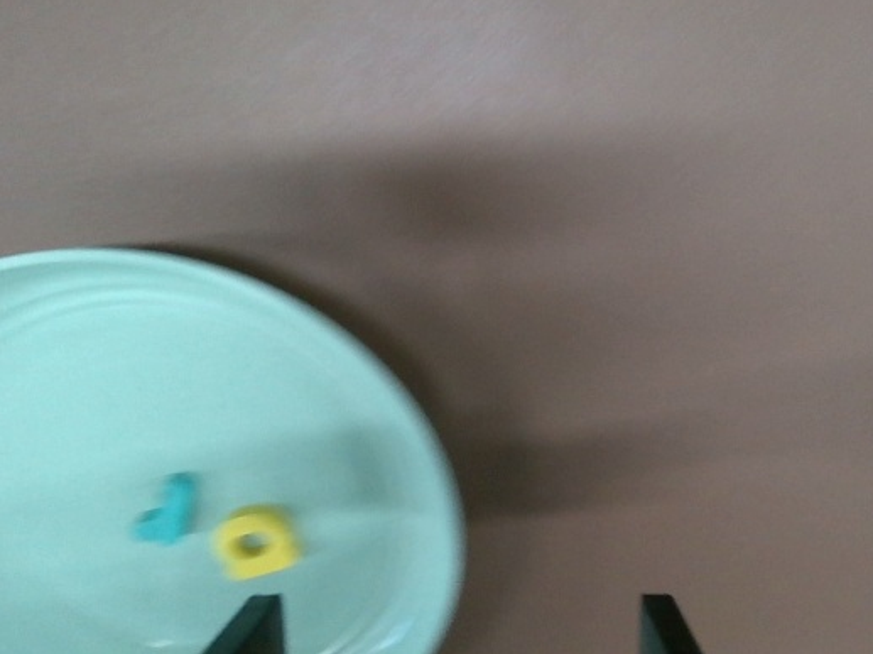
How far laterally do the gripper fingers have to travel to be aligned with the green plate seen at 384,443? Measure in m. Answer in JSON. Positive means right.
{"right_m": -0.029}
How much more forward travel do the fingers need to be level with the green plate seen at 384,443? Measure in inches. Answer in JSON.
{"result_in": 2.1}
